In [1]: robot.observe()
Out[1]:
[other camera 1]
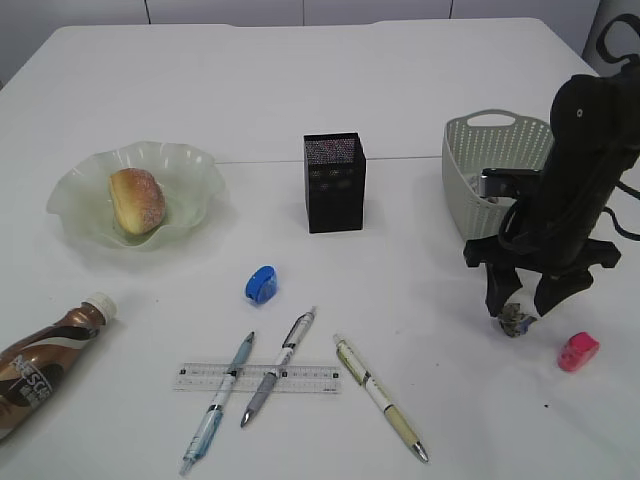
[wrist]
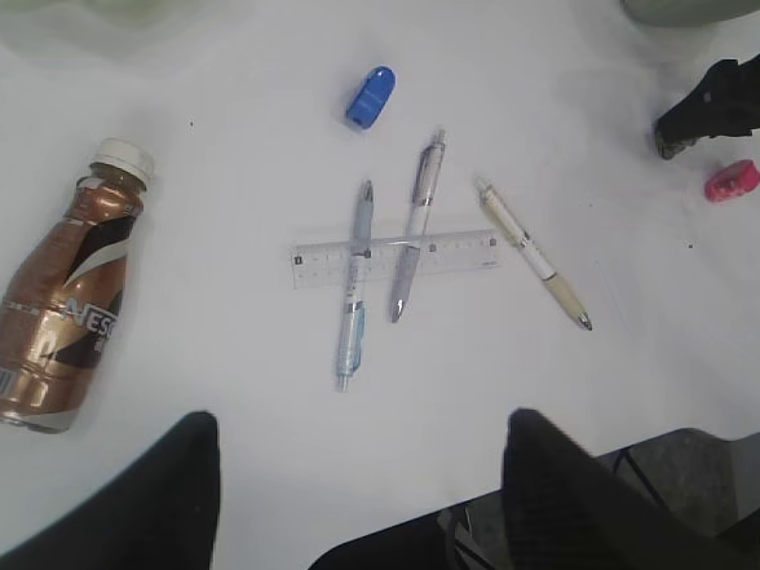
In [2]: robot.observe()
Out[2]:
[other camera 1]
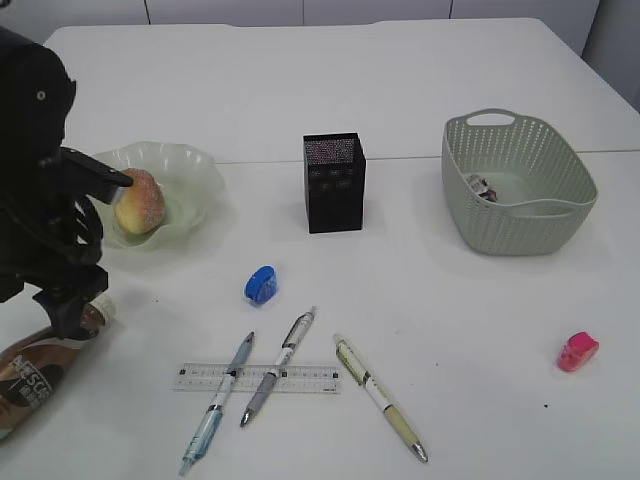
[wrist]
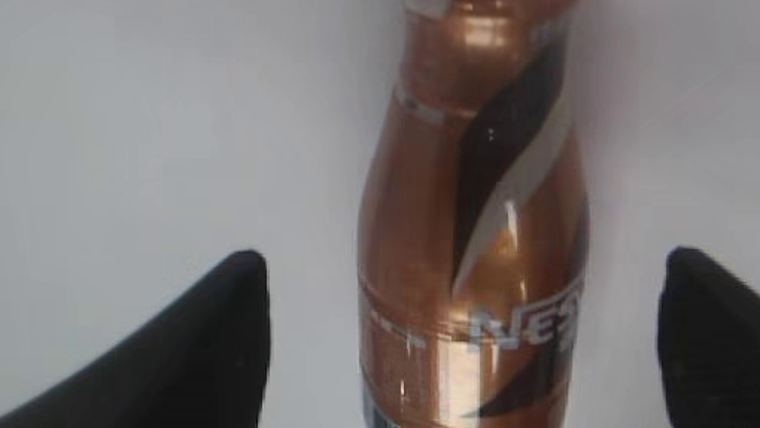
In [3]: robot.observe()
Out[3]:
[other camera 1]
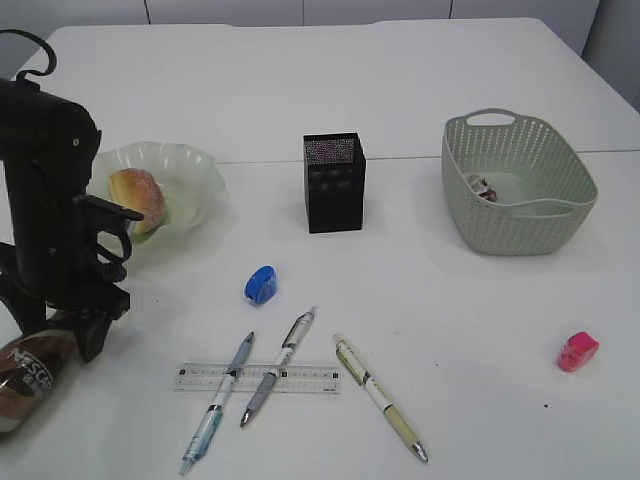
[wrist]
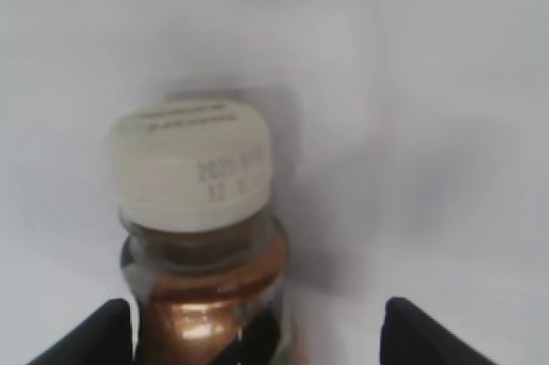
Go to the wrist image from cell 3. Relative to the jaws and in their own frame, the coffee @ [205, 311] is 11 millimetres left, 18 millimetres up and 18 millimetres back.
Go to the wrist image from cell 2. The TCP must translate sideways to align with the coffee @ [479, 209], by 4 millimetres right.
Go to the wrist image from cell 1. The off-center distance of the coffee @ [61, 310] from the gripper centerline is 153 millimetres left.
